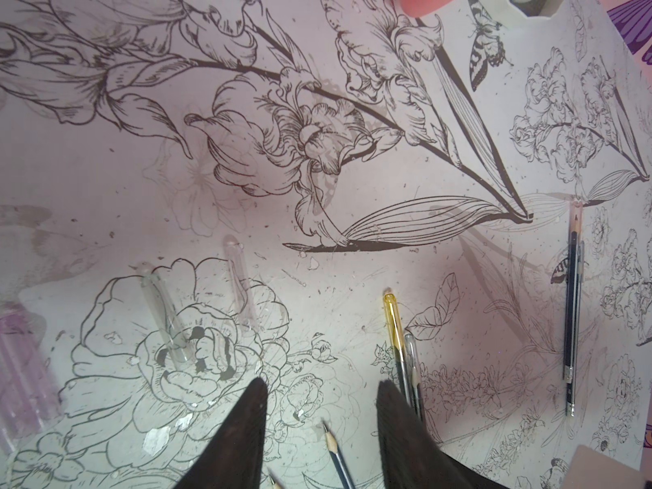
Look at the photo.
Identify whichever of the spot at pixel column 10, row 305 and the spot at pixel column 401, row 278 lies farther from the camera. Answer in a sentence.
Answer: My answer is the spot at pixel column 401, row 278.
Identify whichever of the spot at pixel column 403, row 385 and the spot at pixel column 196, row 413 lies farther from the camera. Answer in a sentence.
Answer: My answer is the spot at pixel column 403, row 385.
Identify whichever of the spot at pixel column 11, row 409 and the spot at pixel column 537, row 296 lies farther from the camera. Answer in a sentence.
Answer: My answer is the spot at pixel column 537, row 296.
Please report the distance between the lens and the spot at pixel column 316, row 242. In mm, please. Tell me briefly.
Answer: Maybe 178 millimeters.
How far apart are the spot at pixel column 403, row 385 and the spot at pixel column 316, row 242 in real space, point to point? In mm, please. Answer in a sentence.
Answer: It comes to 130 millimeters.
